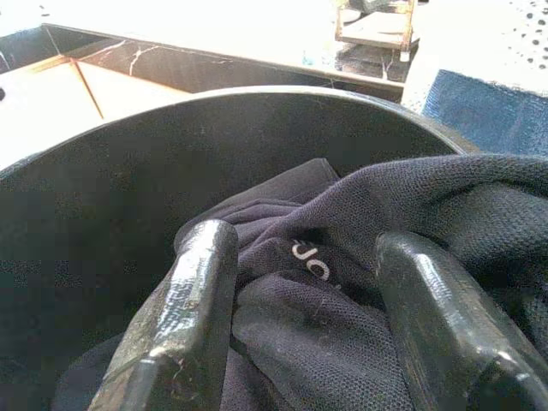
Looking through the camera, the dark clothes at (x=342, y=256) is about 0.123 meters away.
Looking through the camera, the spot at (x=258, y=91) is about 0.247 meters away.
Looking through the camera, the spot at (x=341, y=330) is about 0.100 meters away.
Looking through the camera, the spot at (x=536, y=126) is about 0.243 meters away.
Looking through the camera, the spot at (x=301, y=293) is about 0.114 meters away.
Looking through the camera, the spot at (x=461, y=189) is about 0.084 meters away.
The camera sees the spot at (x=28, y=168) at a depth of 0.209 meters.
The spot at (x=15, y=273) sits 0.214 meters from the camera.
